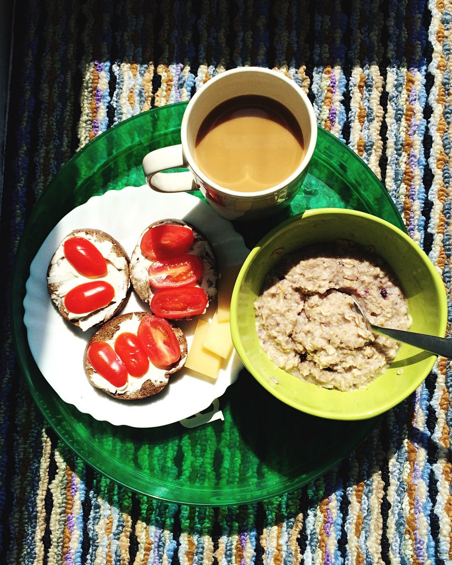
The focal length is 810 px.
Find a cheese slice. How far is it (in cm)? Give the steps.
Position in the image: (226, 291)
Edges: (220, 321), (231, 266)
Size in pixels = √((231 - 220)² + (321 - 266)²) = 56 px
Real size ≈ 4.5 cm
Depth = focal length × real size / size in pixels = 810 × 4.5 / 56 = 65.1 cm
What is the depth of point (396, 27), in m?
0.71
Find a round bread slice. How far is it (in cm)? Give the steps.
Position in the image: (133, 383)
Edges: (93, 335), (167, 383)
Size in pixels = √((167 - 93)² + (383 - 335)²) = 88 px
Real size ≈ 6.9 cm
Depth = focal length × real size / size in pixels = 810 × 6.9 / 88 = 63.5 cm
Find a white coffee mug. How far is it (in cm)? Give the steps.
Position in the image: (190, 131)
Edges: (158, 190), (299, 87)
Size in pixels = √((299 - 158)² + (190 - 87)²) = 175 px
Real size ≈ 12.4 cm
Depth = focal length × real size / size in pixels = 810 × 12.4 / 175 = 57.4 cm
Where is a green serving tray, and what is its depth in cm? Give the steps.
Position in the image: (246, 407)
Edges: (158, 108), (223, 503)
Size in pixels = √((223 - 158)² + (503 - 108)²) = 400 px
Real size ≈ 32.7 cm
Depth = focal length × real size / size in pixels = 810 × 32.7 / 400 = 66.2 cm
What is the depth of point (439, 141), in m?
0.70
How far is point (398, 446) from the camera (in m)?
0.69
